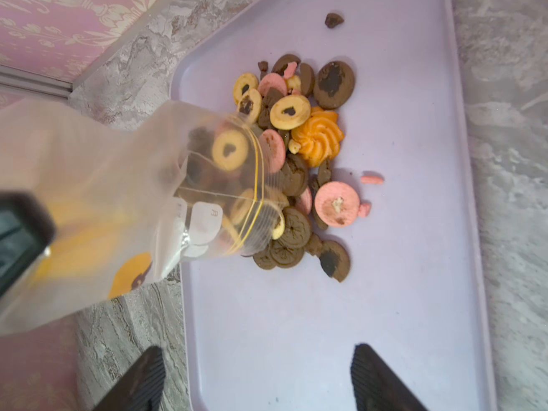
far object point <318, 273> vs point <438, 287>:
point <318, 273>
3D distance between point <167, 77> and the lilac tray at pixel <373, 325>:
13.4 inches
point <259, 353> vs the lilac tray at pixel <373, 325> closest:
the lilac tray at pixel <373, 325>
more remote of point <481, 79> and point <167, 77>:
point <167, 77>
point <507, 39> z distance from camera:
6.1 inches
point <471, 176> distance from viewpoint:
6.2 inches
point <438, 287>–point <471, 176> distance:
2.4 inches
